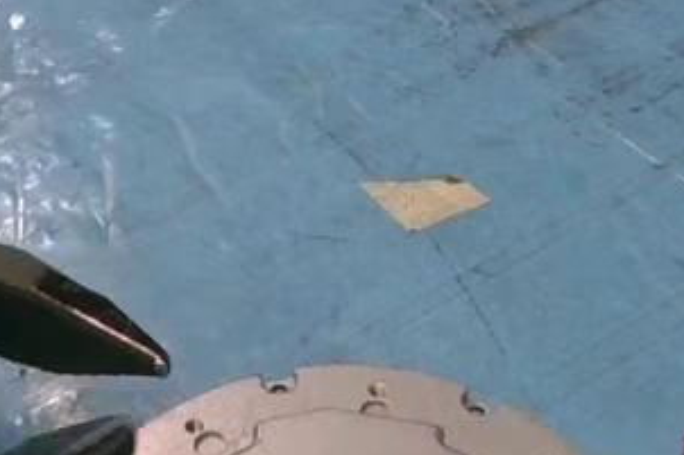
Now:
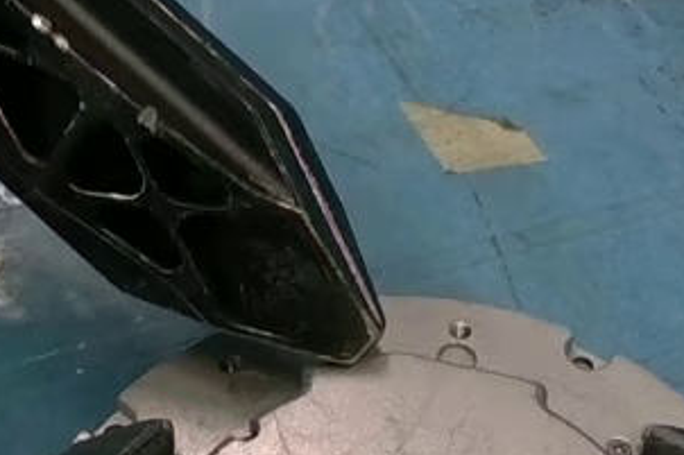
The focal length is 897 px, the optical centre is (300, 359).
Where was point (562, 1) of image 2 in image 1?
[477, 61]
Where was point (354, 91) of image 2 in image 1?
[322, 184]
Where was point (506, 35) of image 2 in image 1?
[436, 103]
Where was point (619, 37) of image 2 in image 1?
[530, 80]
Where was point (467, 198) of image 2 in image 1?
[430, 249]
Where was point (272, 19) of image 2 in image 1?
[244, 140]
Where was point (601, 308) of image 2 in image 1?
[554, 312]
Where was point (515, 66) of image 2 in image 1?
[448, 128]
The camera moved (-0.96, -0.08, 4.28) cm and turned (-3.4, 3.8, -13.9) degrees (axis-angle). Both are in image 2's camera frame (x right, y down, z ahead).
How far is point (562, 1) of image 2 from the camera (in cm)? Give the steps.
In image 1: (477, 61)
Lens distortion: small
Without the rotation = (477, 61) rotated by (3.4, -3.8, 13.9) degrees = (492, 51)
Shift in x = 492 - 562 = -70 px
Pixels from centre = 492 - 300 = 192 px
Depth = (focal length * move right - pixels from centre * move ahead) / shift = (897 * (-0.96) - 192 * 4.28) / (-70) = (-861.12 - 821.76) / (-70) = -1682.88 / (-70) = 24.0 cm
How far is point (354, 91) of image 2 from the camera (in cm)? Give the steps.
In image 1: (322, 184)
Lens distortion: small
Without the rotation = (322, 184) rotated by (3.4, -3.8, 13.9) degrees = (311, 132)
Shift in x = 311 - 354 = -43 px
Pixels from centre = 311 - 300 = 11 px
Depth = (focal length * move right - pixels from centre * move ahead) / shift = (897 * (-0.96) - 11 * 4.28) / (-43) = (-861.12 - 47.08) / (-43) = -908.2 / (-43) = 21.1 cm
